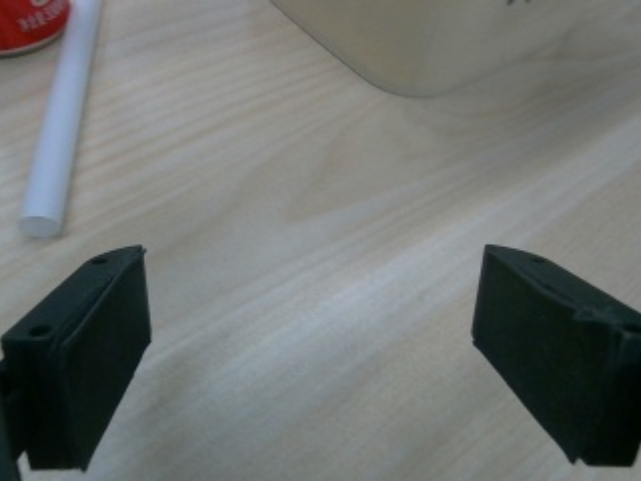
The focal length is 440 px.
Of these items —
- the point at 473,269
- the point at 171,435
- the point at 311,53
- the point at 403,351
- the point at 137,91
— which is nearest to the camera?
the point at 171,435

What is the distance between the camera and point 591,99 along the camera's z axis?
0.216 m

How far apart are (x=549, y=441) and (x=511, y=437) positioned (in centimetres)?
1.1

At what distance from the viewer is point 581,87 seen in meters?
0.221

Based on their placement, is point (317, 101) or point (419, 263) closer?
point (419, 263)

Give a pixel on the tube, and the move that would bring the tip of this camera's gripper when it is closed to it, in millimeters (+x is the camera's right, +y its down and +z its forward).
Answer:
(61,121), offset (-94, -51, 36)

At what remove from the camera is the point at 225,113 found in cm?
17.5

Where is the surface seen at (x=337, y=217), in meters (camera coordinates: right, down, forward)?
(0.006, -0.008, 0.155)

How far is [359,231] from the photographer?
0.504 feet

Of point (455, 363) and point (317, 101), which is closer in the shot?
point (455, 363)

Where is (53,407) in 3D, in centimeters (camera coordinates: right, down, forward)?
(-3.9, 2.5, 6.0)

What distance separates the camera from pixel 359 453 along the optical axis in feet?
0.377

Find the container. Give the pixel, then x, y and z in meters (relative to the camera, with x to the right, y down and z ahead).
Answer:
(459, 41), at (0.054, -0.078, 0.175)

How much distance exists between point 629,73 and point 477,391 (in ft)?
0.653

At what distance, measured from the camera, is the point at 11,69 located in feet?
0.562

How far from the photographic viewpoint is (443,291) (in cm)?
14.6

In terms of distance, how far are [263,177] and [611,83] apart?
0.185 metres

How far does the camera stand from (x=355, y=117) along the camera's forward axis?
0.609ft

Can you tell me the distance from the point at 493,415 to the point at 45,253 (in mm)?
143
